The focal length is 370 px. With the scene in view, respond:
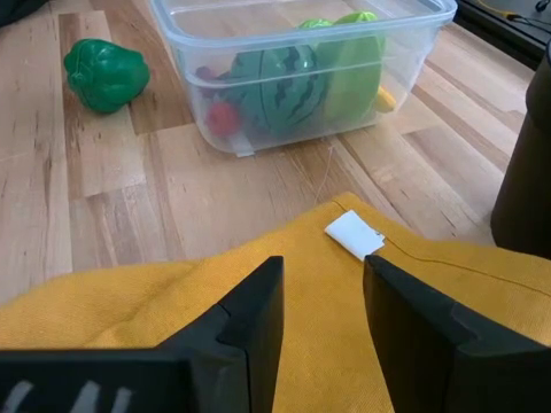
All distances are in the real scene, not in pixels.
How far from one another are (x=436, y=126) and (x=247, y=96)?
0.512ft

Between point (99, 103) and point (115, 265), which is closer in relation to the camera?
point (115, 265)

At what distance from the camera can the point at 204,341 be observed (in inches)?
2.42

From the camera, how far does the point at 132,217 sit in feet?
0.695

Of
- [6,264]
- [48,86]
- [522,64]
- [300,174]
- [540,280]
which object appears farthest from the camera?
[522,64]

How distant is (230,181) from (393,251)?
0.106 meters

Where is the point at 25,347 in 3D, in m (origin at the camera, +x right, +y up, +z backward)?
(-0.090, -0.051, -0.139)

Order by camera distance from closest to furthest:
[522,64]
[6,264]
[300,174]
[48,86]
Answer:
[6,264] → [300,174] → [48,86] → [522,64]

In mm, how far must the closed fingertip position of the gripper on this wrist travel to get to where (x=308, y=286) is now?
69

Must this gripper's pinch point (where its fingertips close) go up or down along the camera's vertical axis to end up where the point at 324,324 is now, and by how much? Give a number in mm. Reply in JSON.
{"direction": "down", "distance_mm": 33}

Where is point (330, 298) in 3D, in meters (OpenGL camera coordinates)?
(0.025, -0.042, -0.173)

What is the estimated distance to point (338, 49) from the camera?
209 mm

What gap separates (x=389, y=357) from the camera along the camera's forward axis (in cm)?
8.5

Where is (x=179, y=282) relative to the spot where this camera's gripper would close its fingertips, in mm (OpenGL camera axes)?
(-55, -13, -53)

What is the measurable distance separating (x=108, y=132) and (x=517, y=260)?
252 mm

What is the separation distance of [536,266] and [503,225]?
55mm

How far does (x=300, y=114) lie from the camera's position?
23.8 cm

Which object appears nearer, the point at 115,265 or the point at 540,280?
the point at 540,280

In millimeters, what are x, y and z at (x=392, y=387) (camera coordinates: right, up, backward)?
(27, -41, -84)

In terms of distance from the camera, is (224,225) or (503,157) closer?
(224,225)

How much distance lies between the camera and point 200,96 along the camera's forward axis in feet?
0.700

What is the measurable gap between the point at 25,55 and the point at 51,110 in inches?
3.77

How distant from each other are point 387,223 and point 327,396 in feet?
0.302

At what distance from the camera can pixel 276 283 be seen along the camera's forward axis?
0.087 m

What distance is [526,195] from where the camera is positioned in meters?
0.174

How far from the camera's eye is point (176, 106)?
286 millimetres

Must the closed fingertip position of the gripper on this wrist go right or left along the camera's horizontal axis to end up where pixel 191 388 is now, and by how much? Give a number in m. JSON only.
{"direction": "left", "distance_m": 0.023}
